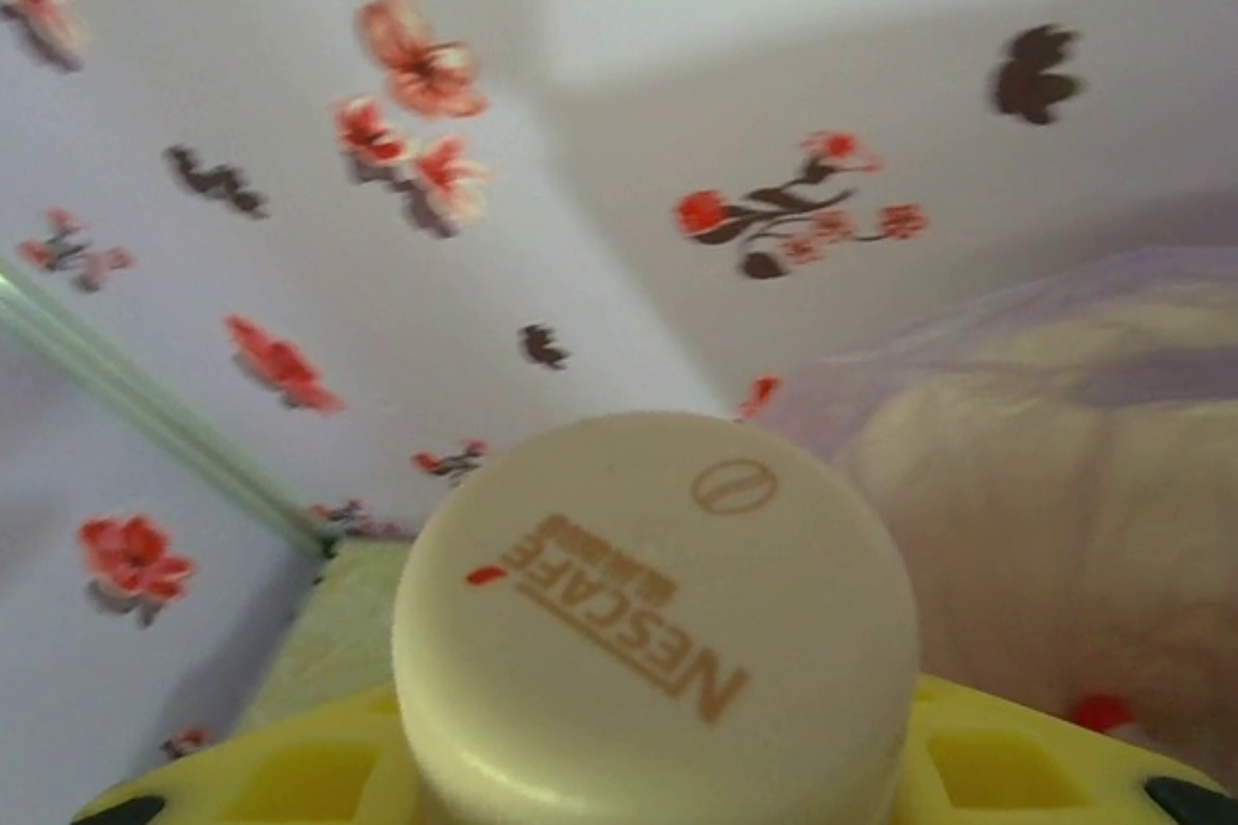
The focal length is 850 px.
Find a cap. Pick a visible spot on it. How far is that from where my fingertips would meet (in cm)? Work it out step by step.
Where the fingertips would meet: pixel (651, 697), depth ≈ 9.3 cm
Cap: pixel (656, 637), depth ≈ 6.1 cm
Ahead = object depth - fingertip depth = 6.1 - 9.3 = -3.2 cm
Right of the fingertips ≈ 0.0 cm
Down from the fingertips ≈ -1.7 cm
Distance = sqrt(ahead^2 + right^2 + down^2) = sqrt((-3.2)^2 + 0.0^2 + (-1.7)^2) = 3.6 cm
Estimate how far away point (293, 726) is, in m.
0.07
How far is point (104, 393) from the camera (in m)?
0.77
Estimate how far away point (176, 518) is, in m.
0.82
